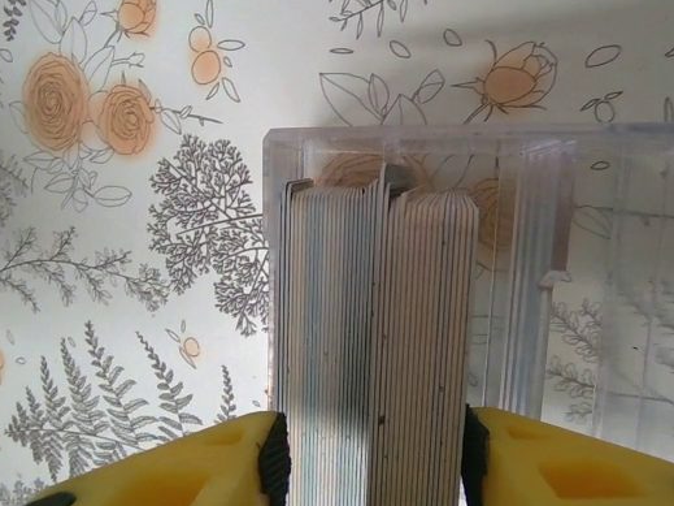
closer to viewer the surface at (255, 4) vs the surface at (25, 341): the surface at (255, 4)
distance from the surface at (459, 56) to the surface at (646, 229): 6.7 cm
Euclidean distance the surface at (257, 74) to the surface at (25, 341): 17.2 cm
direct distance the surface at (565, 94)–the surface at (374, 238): 7.6 cm
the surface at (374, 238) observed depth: 8.9 cm
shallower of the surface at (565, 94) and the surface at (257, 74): the surface at (565, 94)
